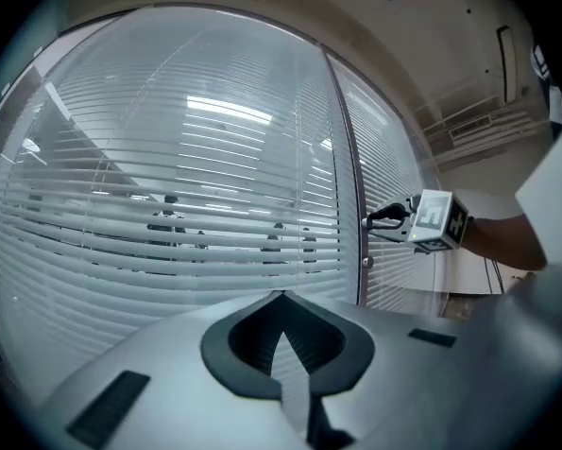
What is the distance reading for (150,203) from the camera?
156mm

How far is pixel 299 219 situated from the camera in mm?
266

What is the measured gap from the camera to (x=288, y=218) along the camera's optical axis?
25.5 centimetres

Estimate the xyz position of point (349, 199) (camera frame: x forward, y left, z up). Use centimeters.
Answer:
(33.6, -17.1, 6.6)

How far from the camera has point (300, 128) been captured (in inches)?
11.71

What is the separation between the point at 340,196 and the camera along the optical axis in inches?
12.75

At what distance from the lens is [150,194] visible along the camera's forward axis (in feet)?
0.514

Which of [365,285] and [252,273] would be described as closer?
[252,273]

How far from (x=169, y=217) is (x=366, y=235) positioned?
1.337 ft

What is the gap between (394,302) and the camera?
0.400 meters

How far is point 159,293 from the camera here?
0.479ft

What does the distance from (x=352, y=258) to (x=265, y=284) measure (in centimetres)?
21.9

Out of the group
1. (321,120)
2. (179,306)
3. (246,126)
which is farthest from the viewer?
(321,120)

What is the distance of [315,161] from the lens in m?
0.303

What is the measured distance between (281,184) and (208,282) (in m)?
0.202

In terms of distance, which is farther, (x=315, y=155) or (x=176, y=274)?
(x=315, y=155)

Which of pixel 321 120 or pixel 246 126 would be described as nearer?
pixel 246 126

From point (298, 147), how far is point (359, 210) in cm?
21.3

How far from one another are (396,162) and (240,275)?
797 mm

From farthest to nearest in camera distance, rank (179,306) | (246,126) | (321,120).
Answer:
(321,120) → (246,126) → (179,306)

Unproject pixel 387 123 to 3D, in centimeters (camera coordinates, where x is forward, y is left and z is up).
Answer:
(61.1, -62.2, 59.6)

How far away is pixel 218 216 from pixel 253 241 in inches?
2.56

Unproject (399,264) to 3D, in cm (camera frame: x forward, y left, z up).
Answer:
(43.5, -44.3, -14.7)
